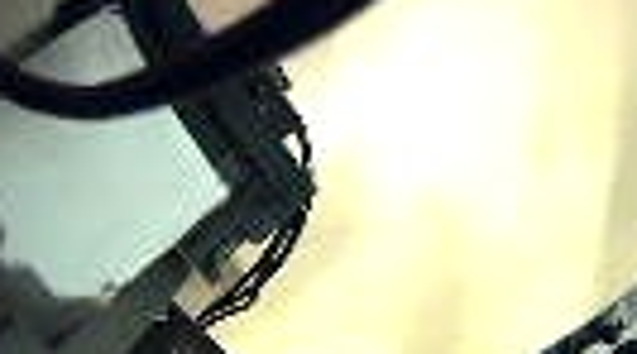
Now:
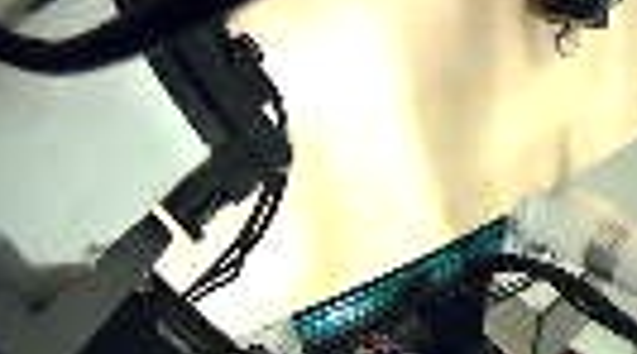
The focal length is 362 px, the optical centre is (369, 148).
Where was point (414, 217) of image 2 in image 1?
[562, 297]
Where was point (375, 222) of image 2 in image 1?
[518, 309]
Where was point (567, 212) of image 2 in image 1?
out of view
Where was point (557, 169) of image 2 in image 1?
out of view
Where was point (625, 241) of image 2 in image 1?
out of view
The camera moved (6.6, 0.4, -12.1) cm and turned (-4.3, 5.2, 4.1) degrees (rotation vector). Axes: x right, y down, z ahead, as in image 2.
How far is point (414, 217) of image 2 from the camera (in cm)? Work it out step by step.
Same point in image 1: (562, 297)
Lens distortion: too large to triangulate
Depth by eye ≈ 33.9 cm
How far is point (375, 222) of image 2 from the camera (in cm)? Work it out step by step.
Same point in image 1: (518, 309)
Lens distortion: too large to triangulate
Depth by eye ≈ 31.8 cm
